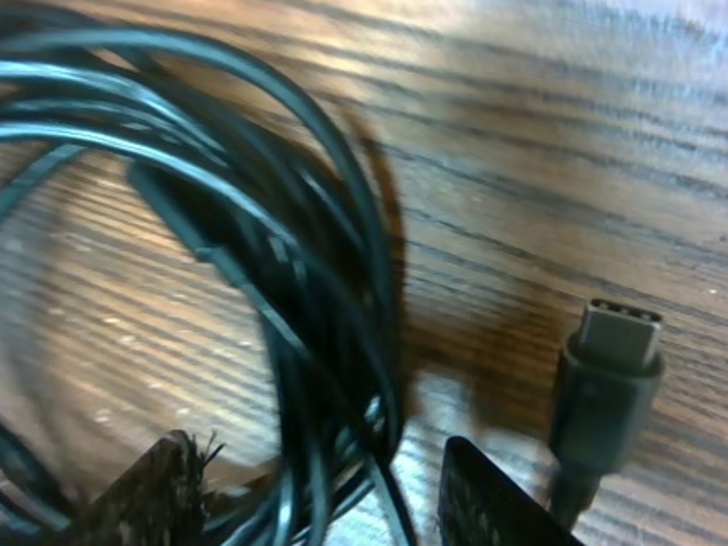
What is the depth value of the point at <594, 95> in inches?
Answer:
Approximately 3.6 inches.
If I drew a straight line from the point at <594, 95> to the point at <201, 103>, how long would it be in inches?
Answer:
Approximately 2.6 inches.
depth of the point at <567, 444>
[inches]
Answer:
Approximately 3.0 inches.
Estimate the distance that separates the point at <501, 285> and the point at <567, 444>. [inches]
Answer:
Approximately 1.3 inches.
